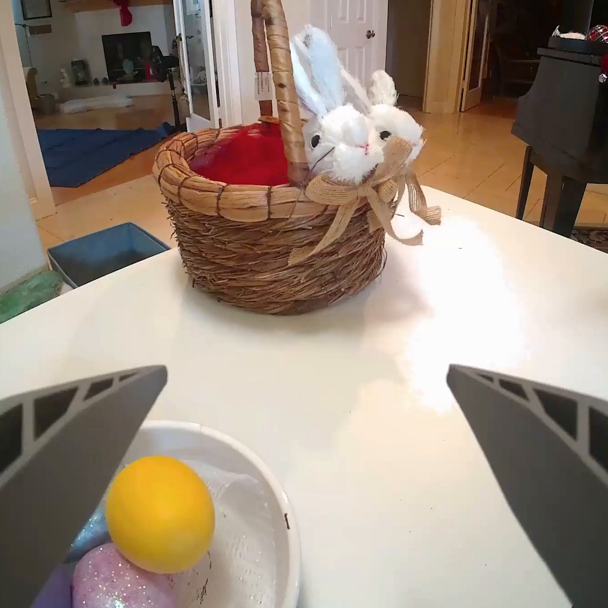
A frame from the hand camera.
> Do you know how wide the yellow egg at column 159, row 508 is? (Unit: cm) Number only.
4.0
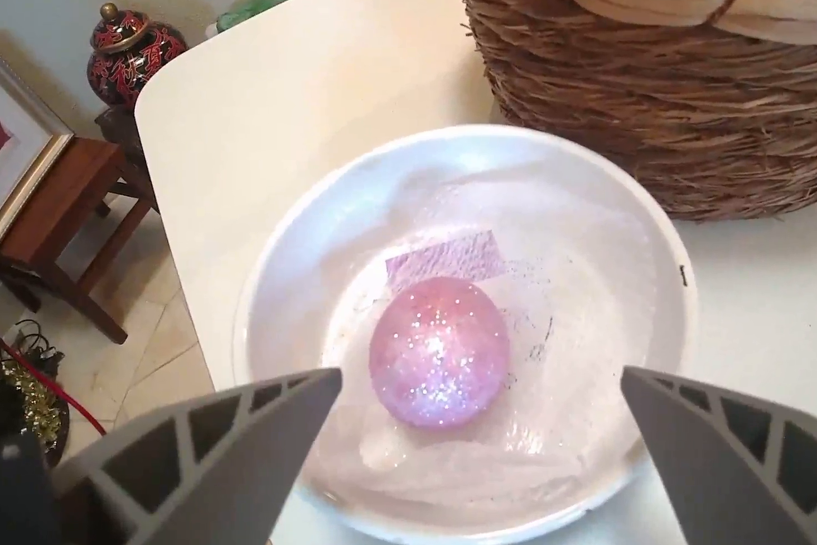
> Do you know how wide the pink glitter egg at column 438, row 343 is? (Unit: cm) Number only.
3.9
